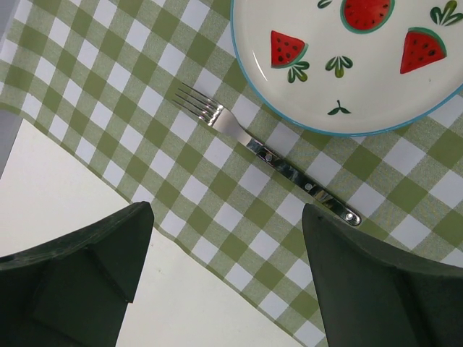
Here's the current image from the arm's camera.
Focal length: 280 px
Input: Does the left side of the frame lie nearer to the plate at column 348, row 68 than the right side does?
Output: No.
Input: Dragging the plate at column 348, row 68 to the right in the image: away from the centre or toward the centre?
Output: Away from the centre.
